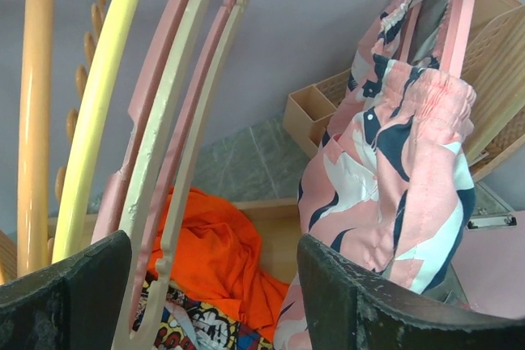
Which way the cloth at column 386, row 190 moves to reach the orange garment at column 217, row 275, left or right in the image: left.
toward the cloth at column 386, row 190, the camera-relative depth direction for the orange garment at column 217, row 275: closer
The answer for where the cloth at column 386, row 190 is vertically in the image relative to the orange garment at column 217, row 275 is up.
